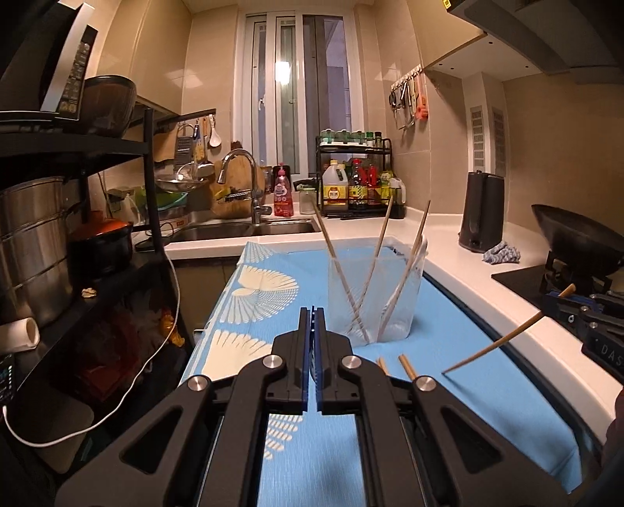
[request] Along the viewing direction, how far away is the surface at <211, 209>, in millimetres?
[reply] Somewhere near 1247 millimetres.
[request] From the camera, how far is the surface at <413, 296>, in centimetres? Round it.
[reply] Around 35 centimetres.
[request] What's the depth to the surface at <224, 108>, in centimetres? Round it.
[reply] 110 centimetres from the camera.
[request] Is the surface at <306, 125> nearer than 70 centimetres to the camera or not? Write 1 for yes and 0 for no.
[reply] 0
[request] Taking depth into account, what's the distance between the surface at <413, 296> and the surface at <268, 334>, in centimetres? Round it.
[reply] They're about 25 centimetres apart.
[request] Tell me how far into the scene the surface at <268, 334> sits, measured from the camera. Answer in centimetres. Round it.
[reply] Approximately 40 centimetres.
